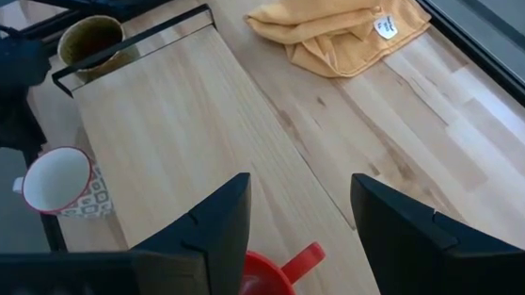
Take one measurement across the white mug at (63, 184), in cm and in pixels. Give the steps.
Physical span ≈ 8.4 cm
Edges: (63, 147), (63, 215)
Span in pixels = 215 − 147 = 68 px
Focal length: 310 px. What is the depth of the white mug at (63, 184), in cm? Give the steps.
Distance from the camera = focal length × physical span ÷ span in pixels = 310 × 8.4 ÷ 68 = 38.3 cm
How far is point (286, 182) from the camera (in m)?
0.323
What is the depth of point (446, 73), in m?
0.540
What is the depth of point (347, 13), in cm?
51.7
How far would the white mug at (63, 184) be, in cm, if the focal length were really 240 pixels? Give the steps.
Distance from the camera = focal length × physical span ÷ span in pixels = 240 × 8.4 ÷ 68 = 29.6 cm
